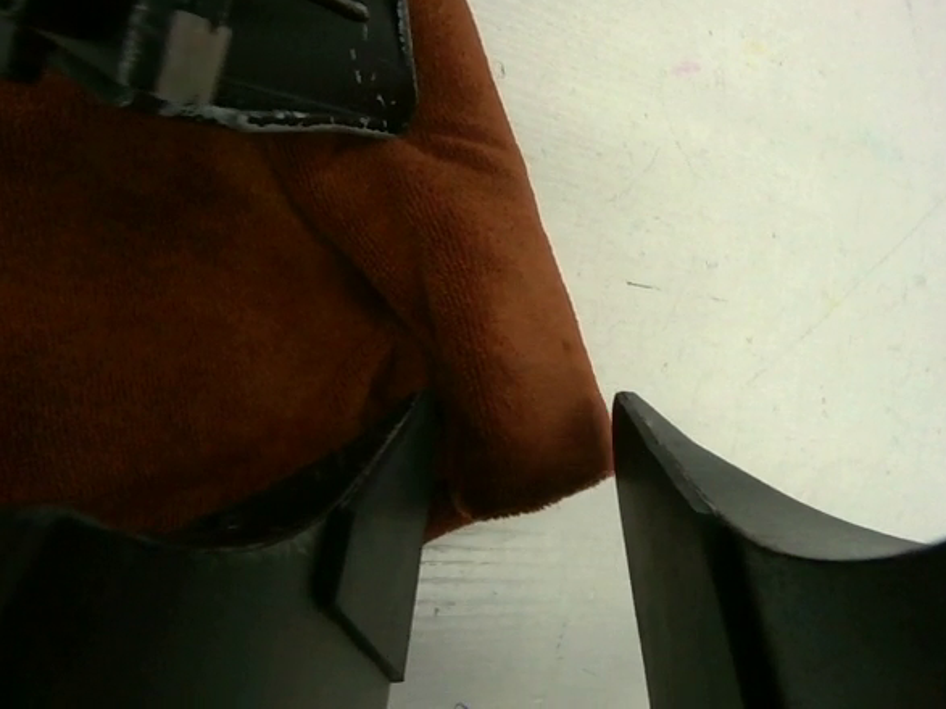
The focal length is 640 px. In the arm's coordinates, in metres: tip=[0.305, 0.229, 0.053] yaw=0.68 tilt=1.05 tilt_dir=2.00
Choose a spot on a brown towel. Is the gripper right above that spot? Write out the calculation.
Brown towel: at (223, 298)
Where the gripper would land: (522, 408)
Offset right in the image: about -0.067 m
Offset up in the image: about 0.026 m
Image right, in the arm's axes = (cos(yaw), sin(yaw)) = (cos(0.68), sin(0.68)) = (0.778, 0.629)
Image up, in the arm's axes = (-sin(yaw), cos(yaw)) = (-0.629, 0.778)
Move = offset right * image right + offset up * image up = -0.067 * (0.778, 0.629) + 0.026 * (-0.629, 0.778) = (-0.068, -0.022) m
Target = tip + move = (0.305, 0.229) + (-0.068, -0.022) = (0.237, 0.207) m
Length of the move = sqrt((-0.068)^2 + (-0.022)^2) = 0.071 m
Lined up (within 0.02 m)? 0.071 >= 0.02, so no
